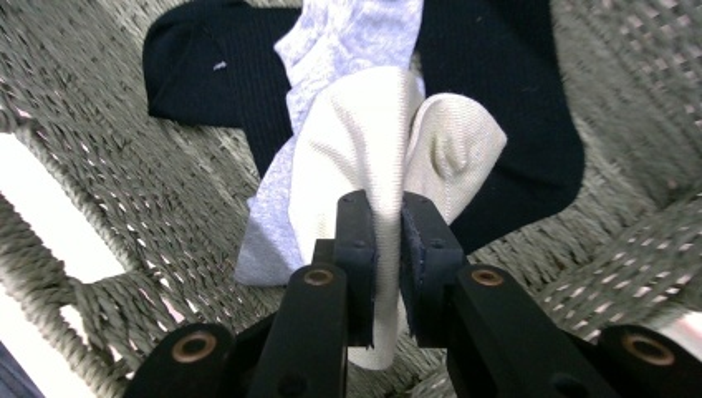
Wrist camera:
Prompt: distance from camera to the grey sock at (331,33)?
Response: around 18.3 cm

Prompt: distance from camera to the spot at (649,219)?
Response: around 19.1 cm

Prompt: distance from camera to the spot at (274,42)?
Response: around 19.7 cm

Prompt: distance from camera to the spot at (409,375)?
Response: around 21.6 cm

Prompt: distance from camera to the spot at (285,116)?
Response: around 20.1 cm

